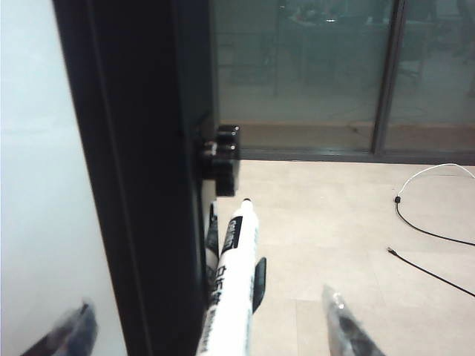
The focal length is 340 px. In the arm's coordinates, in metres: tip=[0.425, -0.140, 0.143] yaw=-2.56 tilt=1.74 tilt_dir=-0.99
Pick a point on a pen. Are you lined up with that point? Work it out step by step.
Pen: pixel (230, 285)
Going straight down, the gripper lands at: (211, 333)
Error right in the picture ~ 0.004 m
Error up in the picture ~ 0.020 m
Picture right, in the arm's axes = (cos(yaw), sin(yaw)) = (cos(-2.56), sin(-2.56)) = (-0.836, -0.549)
Picture up, in the arm's axes = (-sin(yaw), cos(yaw)) = (0.549, -0.836)
Move = error right * picture right + error up * picture up = 0.004 * (-0.836, -0.549) + 0.020 * (0.549, -0.836) = (0.008, -0.019) m
Goal = tip + move = (0.425, -0.140) + (0.008, -0.019) = (0.433, -0.159) m
Distance to move = sqrt(0.008**2 + (-0.019)**2) = 0.021 m
Lined up (within 0.02 m)? 0.021 >= 0.02, so no
